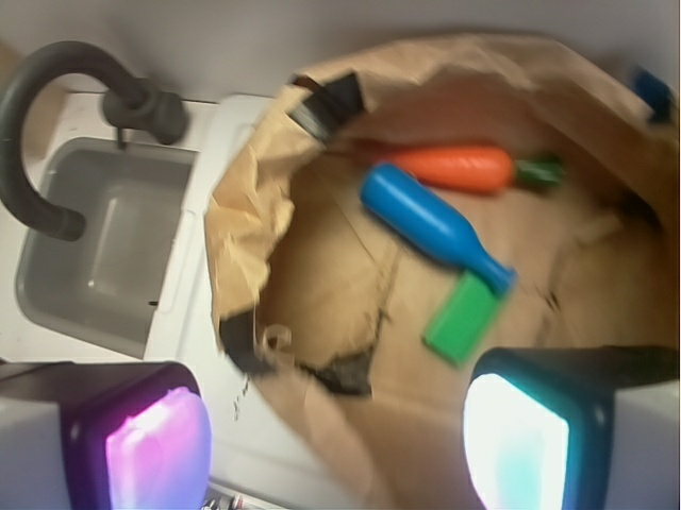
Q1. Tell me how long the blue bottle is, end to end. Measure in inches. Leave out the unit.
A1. 4.5

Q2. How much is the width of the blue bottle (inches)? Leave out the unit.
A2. 1.3

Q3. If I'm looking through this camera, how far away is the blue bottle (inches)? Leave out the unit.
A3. 8.9

